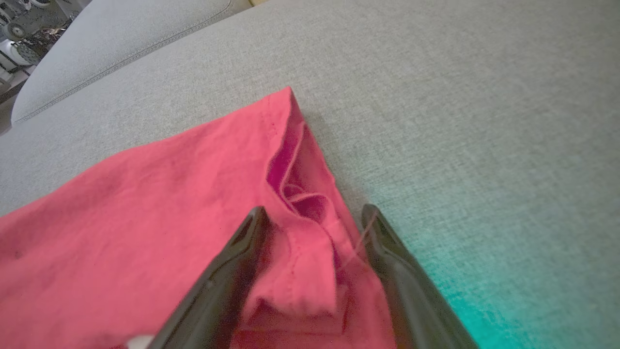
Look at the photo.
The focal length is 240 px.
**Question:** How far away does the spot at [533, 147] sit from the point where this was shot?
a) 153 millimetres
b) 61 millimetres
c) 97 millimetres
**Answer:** c

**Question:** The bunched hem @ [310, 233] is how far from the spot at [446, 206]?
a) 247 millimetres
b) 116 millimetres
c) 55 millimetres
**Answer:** c

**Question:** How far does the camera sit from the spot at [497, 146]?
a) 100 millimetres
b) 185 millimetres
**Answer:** a

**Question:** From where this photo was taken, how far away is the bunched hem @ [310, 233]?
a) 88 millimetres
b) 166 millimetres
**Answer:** a

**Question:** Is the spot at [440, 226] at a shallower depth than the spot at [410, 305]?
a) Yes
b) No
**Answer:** b

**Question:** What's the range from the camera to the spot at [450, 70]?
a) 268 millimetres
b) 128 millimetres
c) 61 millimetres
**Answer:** b

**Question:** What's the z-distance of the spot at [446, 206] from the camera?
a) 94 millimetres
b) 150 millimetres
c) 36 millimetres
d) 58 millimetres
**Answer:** a

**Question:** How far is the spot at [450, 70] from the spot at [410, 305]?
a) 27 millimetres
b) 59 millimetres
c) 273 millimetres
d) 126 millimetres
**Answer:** d

